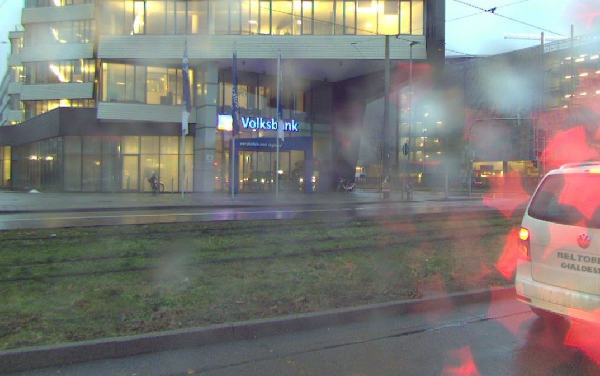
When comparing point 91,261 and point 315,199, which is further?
point 315,199

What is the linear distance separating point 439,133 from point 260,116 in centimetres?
1351

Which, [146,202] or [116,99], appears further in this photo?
[116,99]

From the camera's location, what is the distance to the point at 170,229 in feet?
42.8

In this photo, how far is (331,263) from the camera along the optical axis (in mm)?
8039

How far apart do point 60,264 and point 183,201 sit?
42.8 ft

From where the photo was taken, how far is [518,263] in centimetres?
535

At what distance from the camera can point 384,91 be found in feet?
101

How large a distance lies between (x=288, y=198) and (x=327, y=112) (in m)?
20.6

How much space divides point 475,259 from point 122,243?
6.28 meters

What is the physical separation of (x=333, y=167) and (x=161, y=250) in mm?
34244

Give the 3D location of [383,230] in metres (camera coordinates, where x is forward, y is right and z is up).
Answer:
(13.18, 1.98, -0.96)

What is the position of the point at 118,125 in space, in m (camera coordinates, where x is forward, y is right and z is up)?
(37.55, -12.42, 4.10)

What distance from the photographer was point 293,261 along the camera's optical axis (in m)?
8.26

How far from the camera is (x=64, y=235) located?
11923mm

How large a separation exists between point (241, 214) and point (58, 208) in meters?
6.58

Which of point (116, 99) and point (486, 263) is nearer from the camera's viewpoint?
point (486, 263)

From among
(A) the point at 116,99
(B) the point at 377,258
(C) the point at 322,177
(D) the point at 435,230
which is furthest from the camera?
(C) the point at 322,177

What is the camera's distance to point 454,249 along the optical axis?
9.68m

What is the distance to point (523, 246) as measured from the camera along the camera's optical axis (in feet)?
17.3

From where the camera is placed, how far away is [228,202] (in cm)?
2220

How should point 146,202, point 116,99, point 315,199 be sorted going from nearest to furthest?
point 146,202 → point 315,199 → point 116,99

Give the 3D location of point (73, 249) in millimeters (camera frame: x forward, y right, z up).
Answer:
(9345, -3832, -985)
